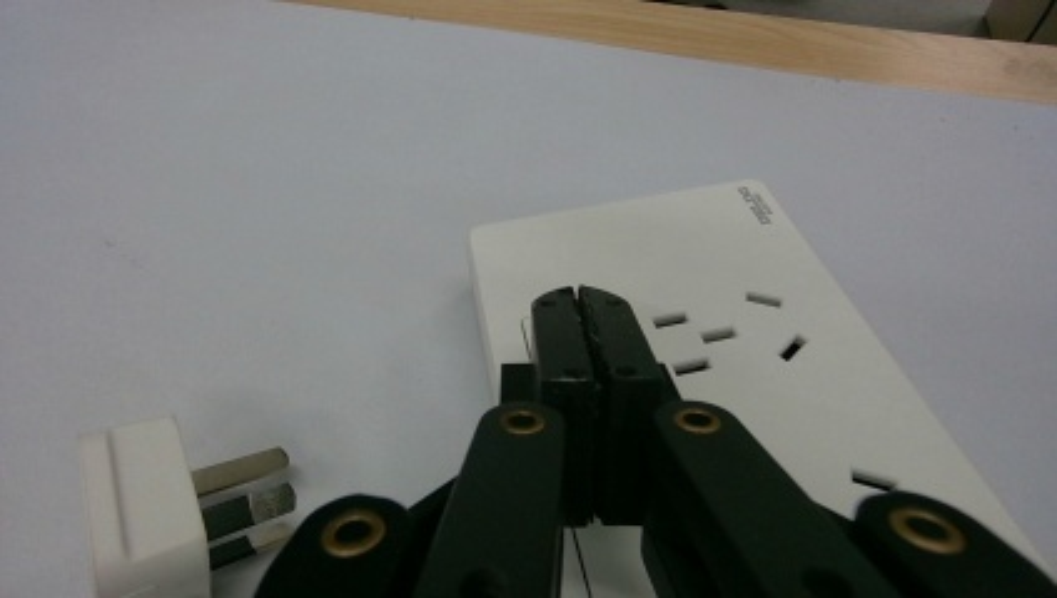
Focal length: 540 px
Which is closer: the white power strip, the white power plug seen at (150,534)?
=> the white power plug
